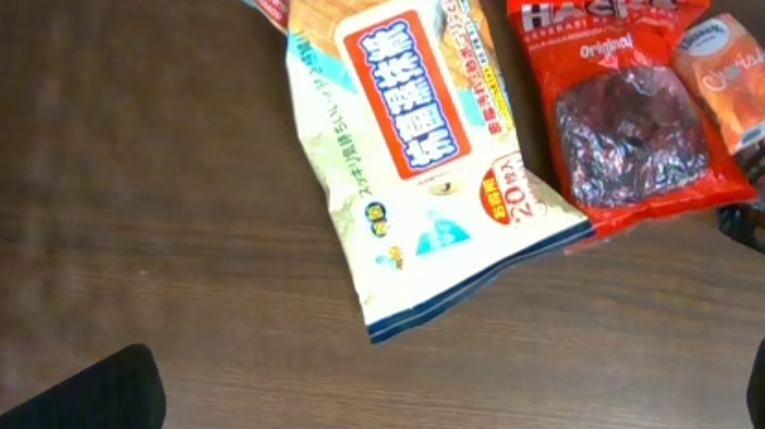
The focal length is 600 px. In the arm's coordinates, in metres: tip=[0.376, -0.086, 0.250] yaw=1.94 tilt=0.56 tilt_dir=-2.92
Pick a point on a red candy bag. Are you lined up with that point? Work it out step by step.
Red candy bag: pixel (603, 17)
Spot straight below the gripper: (415, 264)
Offset right in the picture ≈ 0.102 m
Offset up in the picture ≈ 0.139 m
Picture right, in the arm's axes = (cos(yaw), sin(yaw)) = (cos(1.94), sin(1.94)) = (-0.361, 0.933)
Picture up, in the arm's axes = (-sin(yaw), cos(yaw)) = (-0.933, -0.361)
Move = offset right × picture right + offset up × picture up = 0.102 × (-0.361, 0.933) + 0.139 × (-0.933, -0.361) = (-0.167, 0.045) m
New position = tip + move = (0.376, -0.086) + (-0.167, 0.045) = (0.209, -0.041) m
Length of the move = √((-0.167)² + 0.045²) = 0.173 m
Lined up (within 0.02 m)? 0.173 ≥ 0.02, so no
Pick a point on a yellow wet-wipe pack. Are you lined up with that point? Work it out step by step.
Yellow wet-wipe pack: pixel (445, 210)
Spot straight below the gripper: (415, 264)
Offset right in the picture ≈ 0.016 m
Offset up in the picture ≈ 0.029 m
Picture right, in the arm's axes = (cos(yaw), sin(yaw)) = (cos(1.94), sin(1.94)) = (-0.361, 0.933)
Picture up, in the arm's axes = (-sin(yaw), cos(yaw)) = (-0.933, -0.361)
Move = offset right × picture right + offset up × picture up = 0.016 × (-0.361, 0.933) + 0.029 × (-0.933, -0.361) = (-0.033, 0.004) m
New position = tip + move = (0.376, -0.086) + (-0.033, 0.004) = (0.343, -0.082) m
Length of the move = √((-0.033)² + 0.004²) = 0.033 m
Lined up (within 0.02 m)? 0.033 ≥ 0.02, so no
